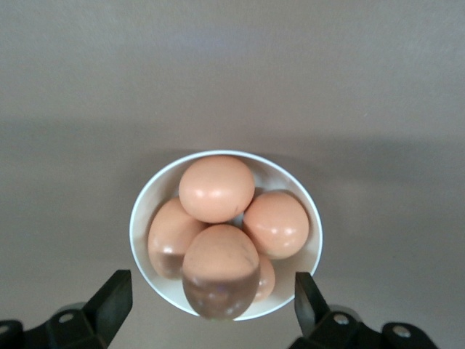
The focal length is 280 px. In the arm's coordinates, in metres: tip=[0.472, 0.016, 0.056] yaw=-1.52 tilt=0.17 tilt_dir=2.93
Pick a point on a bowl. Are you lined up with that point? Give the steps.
Bowl: at (142, 211)
Where the gripper would land: (215, 278)
Offset right in the picture: about -0.047 m
Offset up in the picture: about 0.032 m
Picture right, in the arm's axes = (cos(yaw), sin(yaw)) = (cos(-1.52), sin(-1.52)) = (0.051, -0.999)
Picture up, in the arm's axes = (-sin(yaw), cos(yaw)) = (0.999, 0.051)
Move = offset right * picture right + offset up * picture up = -0.047 * (0.051, -0.999) + 0.032 * (0.999, 0.051) = (0.030, 0.049) m
New position = tip + move = (0.472, 0.016) + (0.030, 0.049) = (0.502, 0.065) m
Distance to move = sqrt(0.030^2 + 0.049^2) = 0.057 m
Lined up (within 0.02 m)? 0.057 >= 0.02, so no
